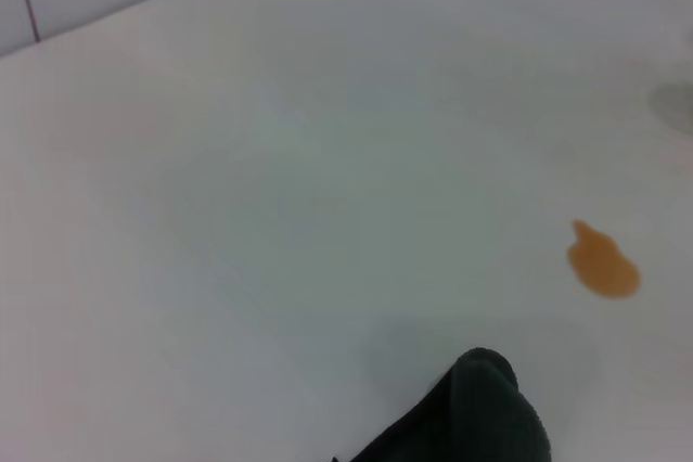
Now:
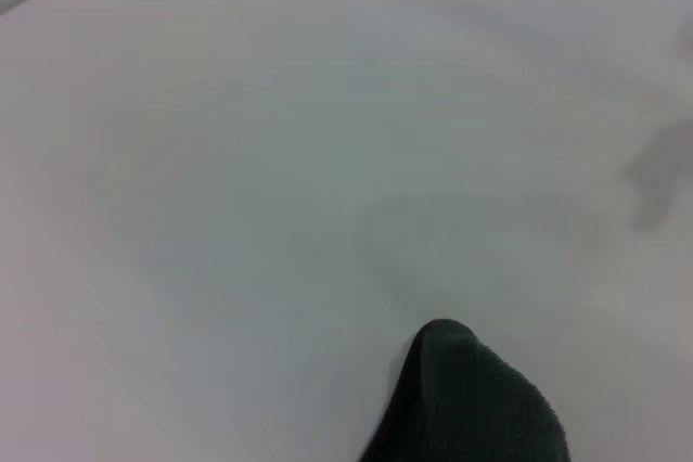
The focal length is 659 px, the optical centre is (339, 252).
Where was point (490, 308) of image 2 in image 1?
[516, 160]
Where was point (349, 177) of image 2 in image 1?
[427, 91]
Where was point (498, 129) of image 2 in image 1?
[524, 76]
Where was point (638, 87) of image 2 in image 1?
[619, 63]
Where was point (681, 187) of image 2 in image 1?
[643, 115]
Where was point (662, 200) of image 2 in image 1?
[630, 121]
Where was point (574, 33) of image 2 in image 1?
[578, 31]
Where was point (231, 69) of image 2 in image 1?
[349, 31]
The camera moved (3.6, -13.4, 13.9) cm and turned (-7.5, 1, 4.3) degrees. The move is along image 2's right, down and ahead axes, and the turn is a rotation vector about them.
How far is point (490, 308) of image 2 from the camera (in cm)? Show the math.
Match in image 1: (516, 160)
Lens distortion: small
Without the rotation = (516, 160) rotated by (7.5, -1, -4.3) degrees = (498, 58)
Shift in y = 58 - 308 = -250 px
Pixels from centre = 58 - 252 = -194 px
Depth = (focal length * move down - pixels from centre * move ahead) / shift = (659 * (-13.4) - (-194) * 13.9) / (-250) = (-8830.6 - (-2696.6)) / (-250) = -6134 / (-250) = 24.5 cm
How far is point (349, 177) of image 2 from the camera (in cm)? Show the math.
Match in image 1: (427, 91)
Lens distortion: small
Without the rotation = (427, 91) rotated by (7.5, -1, -4.3) degrees = (403, -10)
Shift in y = -10 - 177 = -187 px
Pixels from centre = -10 - 252 = -262 px
Depth = (focal length * move down - pixels from centre * move ahead) / shift = (659 * (-13.4) - (-262) * 13.9) / (-187) = (-8830.6 - (-3641.8)) / (-187) = -5188.8 / (-187) = 27.7 cm
